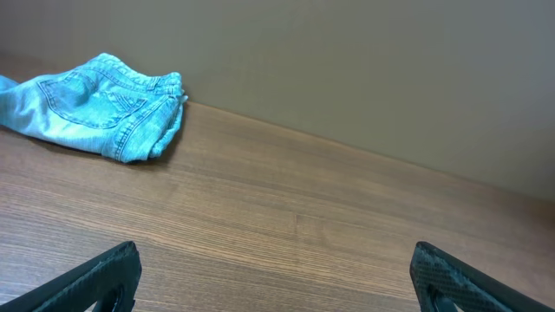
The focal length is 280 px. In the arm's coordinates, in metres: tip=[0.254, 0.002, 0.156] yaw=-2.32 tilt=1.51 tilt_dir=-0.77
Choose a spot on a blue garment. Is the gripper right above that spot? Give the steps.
Blue garment: pixel (99, 108)
Where the gripper would land: below the picture
Error right in the picture: about -0.241 m
Error up in the picture: about 0.337 m
Picture right, in the arm's axes = (cos(yaw), sin(yaw)) = (cos(-2.32), sin(-2.32)) = (-0.681, -0.732)
Picture up, in the arm's axes = (-sin(yaw), cos(yaw)) = (0.732, -0.681)
Move = error right * picture right + error up * picture up = -0.241 * (-0.681, -0.732) + 0.337 * (0.732, -0.681) = (0.411, -0.053) m
Target = tip + move = (0.254, 0.002) + (0.411, -0.053) = (0.665, -0.051) m
Distance to move = sqrt(0.411^2 + (-0.053)^2) = 0.414 m
Lined up (within 0.02 m)? 0.414 >= 0.02, so no
